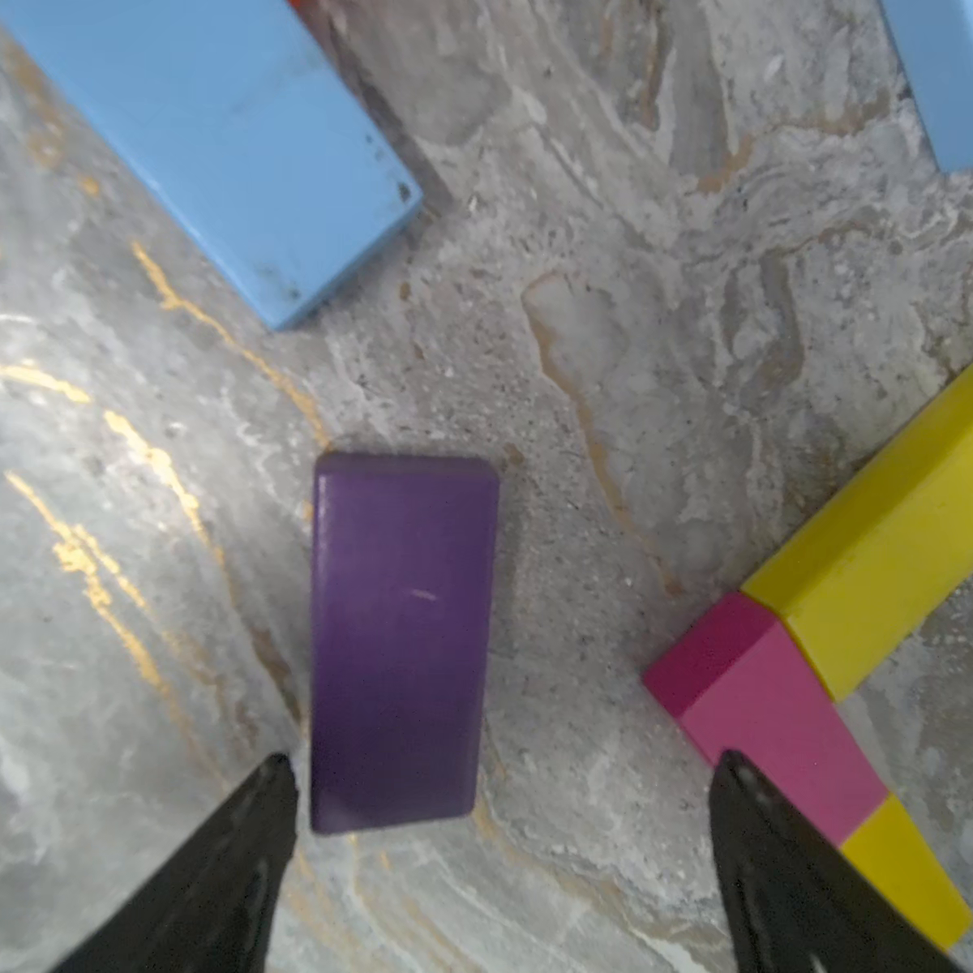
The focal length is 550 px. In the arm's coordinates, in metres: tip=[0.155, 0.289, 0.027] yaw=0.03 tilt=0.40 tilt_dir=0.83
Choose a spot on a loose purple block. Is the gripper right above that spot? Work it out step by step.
Loose purple block: at (401, 642)
Where the gripper would land: (488, 719)
Gap right in the image ≈ -0.018 m
Gap up in the image ≈ 0.024 m
Image right, in the arm's axes = (cos(yaw), sin(yaw)) = (cos(0.03), sin(0.03)) = (1.000, 0.030)
Image up, in the arm's axes = (-sin(yaw), cos(yaw)) = (-0.030, 1.000)
Move = gap right × image right + gap up × image up = -0.018 × (1.000, 0.030) + 0.024 × (-0.030, 1.000) = (-0.019, 0.023) m
Goal = tip + move = (0.155, 0.289) + (-0.019, 0.023) = (0.136, 0.312) m
Distance to move = √((-0.019)² + 0.023²) = 0.030 m
Lined up (within 0.02 m)? 0.030 ≥ 0.02, so no
